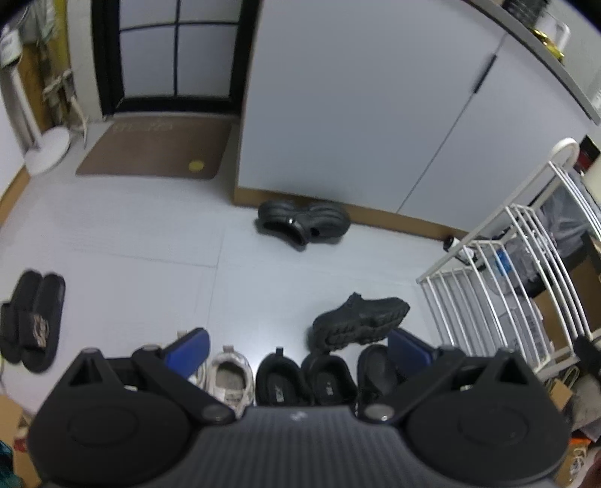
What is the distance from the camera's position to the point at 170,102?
0.946m

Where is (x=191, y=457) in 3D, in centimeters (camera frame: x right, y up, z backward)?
(-2.2, -4.0, -4.4)

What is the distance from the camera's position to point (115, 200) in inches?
28.86

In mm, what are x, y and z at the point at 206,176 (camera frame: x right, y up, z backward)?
(-302, 289, -859)

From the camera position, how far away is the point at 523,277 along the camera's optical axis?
792mm

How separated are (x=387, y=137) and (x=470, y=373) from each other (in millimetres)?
633

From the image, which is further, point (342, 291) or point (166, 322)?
point (342, 291)

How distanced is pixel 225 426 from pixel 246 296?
2.069ft

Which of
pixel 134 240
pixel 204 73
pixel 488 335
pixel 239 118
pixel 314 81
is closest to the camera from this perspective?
pixel 314 81

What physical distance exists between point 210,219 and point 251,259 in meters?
0.180

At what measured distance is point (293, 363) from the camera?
519 millimetres

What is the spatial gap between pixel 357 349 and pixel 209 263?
1.441 feet

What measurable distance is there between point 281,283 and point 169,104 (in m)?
0.922

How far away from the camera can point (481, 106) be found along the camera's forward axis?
1.545ft

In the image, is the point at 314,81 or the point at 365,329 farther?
the point at 365,329

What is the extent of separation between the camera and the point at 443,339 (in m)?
0.731

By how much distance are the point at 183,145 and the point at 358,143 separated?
2.200ft

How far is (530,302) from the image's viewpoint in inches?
24.98

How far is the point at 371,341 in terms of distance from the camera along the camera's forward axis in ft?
2.180

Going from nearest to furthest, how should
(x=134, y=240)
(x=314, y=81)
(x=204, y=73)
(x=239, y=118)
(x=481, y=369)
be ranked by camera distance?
1. (x=481, y=369)
2. (x=314, y=81)
3. (x=134, y=240)
4. (x=204, y=73)
5. (x=239, y=118)

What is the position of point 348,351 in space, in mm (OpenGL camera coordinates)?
(126, -217, -657)

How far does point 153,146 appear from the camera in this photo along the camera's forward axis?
0.890m

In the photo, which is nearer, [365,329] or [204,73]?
[365,329]
